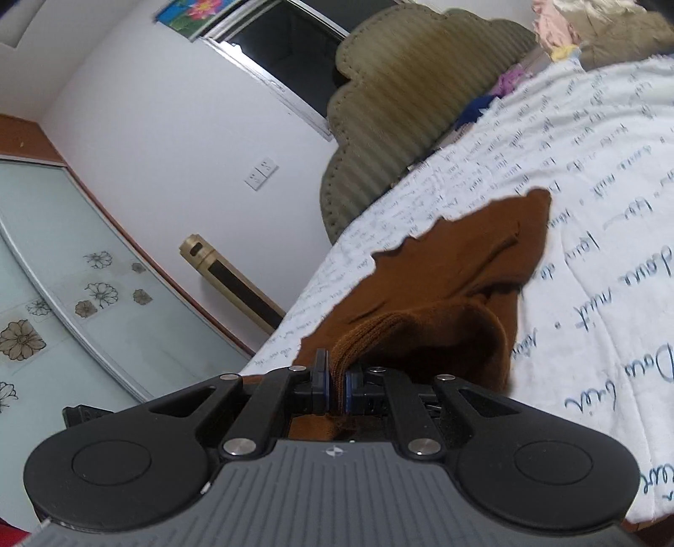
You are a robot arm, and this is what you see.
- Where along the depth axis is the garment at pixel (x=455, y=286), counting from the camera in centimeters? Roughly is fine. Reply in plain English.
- The distance from the camera to the garment at pixel (x=455, y=286) is 32 centimeters.
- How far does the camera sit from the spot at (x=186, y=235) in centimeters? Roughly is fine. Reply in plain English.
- The spot at (x=186, y=235) lies at roughly 156 centimeters from the camera.
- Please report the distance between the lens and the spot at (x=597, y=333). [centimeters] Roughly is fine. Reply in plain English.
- From the lens, the spot at (x=597, y=333) is about 15 centimeters away.
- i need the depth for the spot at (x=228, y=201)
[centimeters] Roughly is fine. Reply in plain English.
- The spot at (x=228, y=201) lies at roughly 155 centimeters from the camera.
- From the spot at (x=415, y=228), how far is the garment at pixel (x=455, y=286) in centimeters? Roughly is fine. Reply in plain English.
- The estimated distance from the garment at pixel (x=455, y=286) to the spot at (x=415, y=228) is 32 centimeters.
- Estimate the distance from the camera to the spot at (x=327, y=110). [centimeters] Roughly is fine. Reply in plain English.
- In this image, the depth of the spot at (x=327, y=110) is roughly 146 centimeters.
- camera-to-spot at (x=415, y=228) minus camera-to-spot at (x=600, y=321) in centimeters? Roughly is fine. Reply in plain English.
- Taking the spot at (x=600, y=321) as the reference, the spot at (x=415, y=228) is farther away by 46 centimeters.
